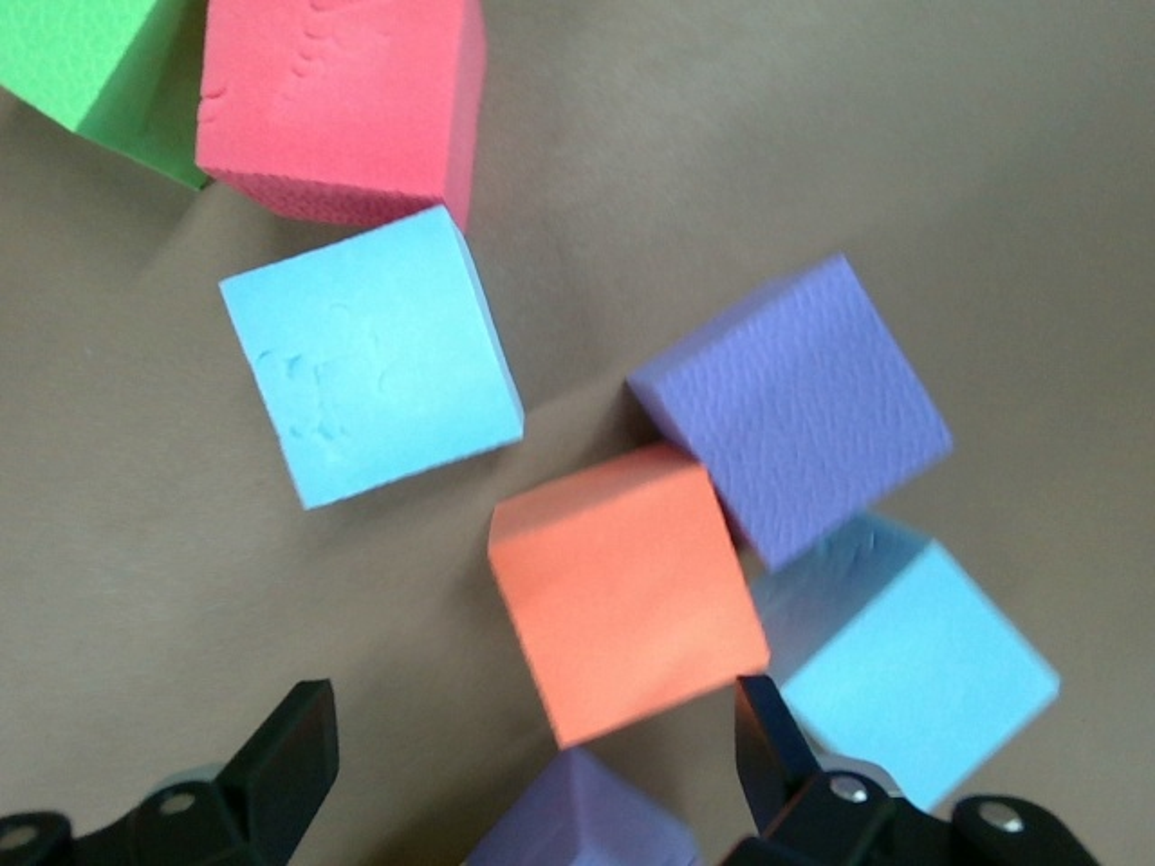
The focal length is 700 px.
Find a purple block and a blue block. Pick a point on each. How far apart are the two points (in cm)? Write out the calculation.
Purple block: pixel (791, 406), depth ~ 18.4 cm
Blue block: pixel (912, 659), depth ~ 19.4 cm
Offset in the image plane ~ 8.0 cm
Depth offset = 19.4 - 18.4 = 1.0 cm
Total distance = sqrt(offset in the image plane**2 + depth offset**2) = sqrt(8.0**2 + 1.0**2) = 8.1 cm
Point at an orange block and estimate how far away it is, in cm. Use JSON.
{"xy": [623, 592], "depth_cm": 18.7}
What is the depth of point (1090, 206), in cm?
24.2
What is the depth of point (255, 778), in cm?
11.4
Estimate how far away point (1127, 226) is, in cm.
24.4
